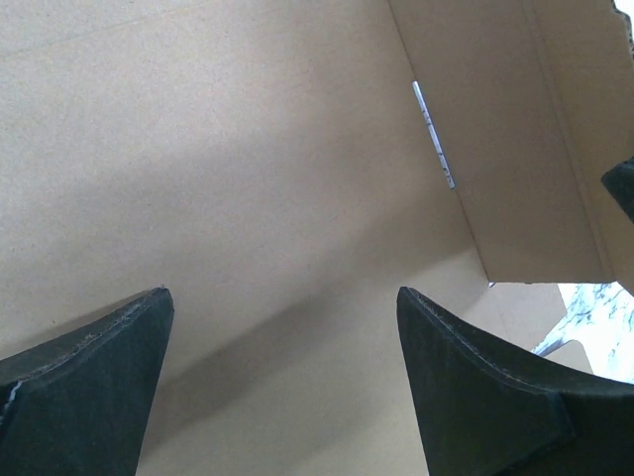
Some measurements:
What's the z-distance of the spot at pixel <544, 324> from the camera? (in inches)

11.0 in

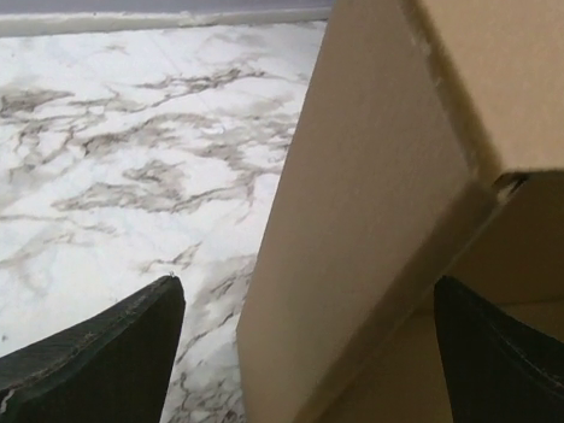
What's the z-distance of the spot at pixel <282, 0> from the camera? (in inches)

20.3 in

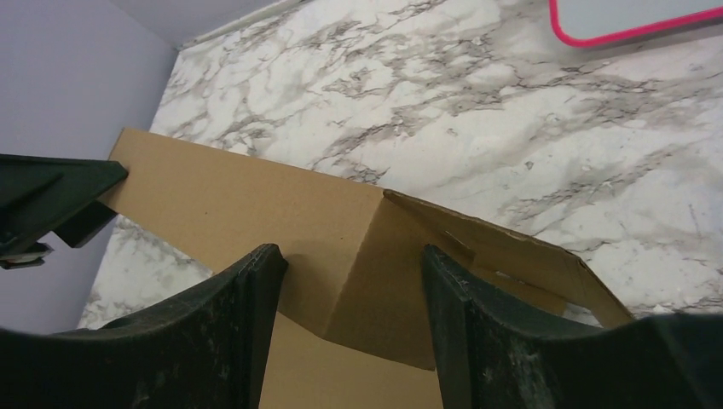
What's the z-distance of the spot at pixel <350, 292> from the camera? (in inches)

5.3 in

